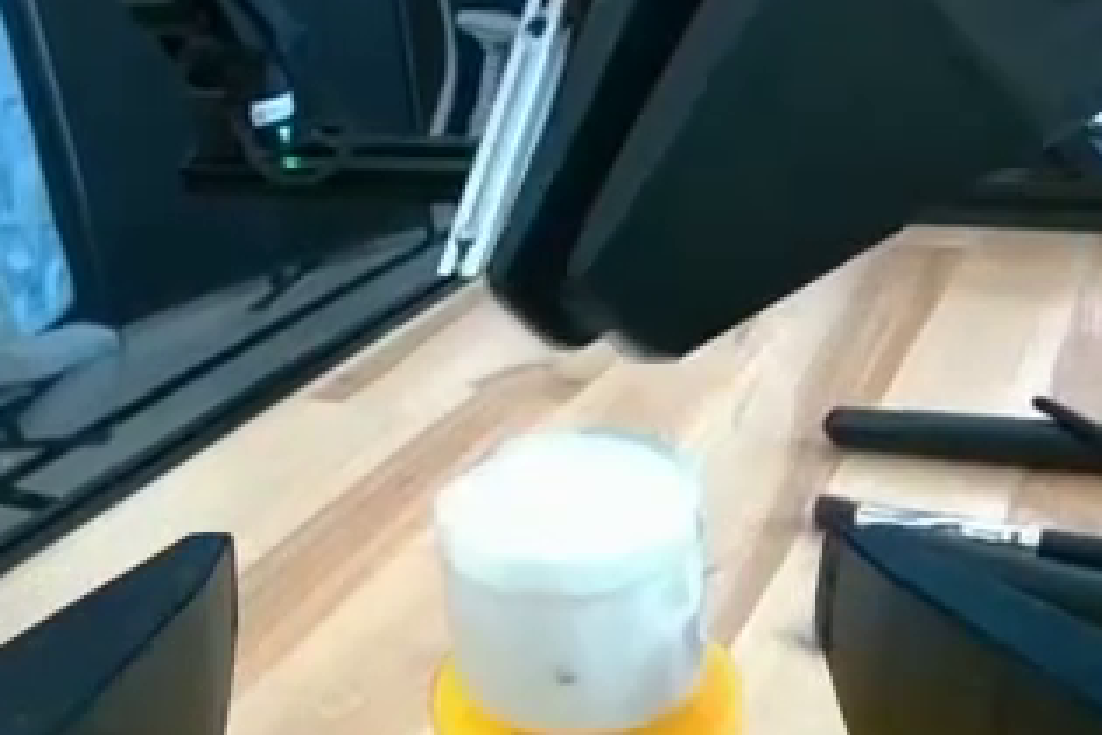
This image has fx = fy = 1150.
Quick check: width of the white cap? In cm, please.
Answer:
Around 2.4 cm, I'd say.
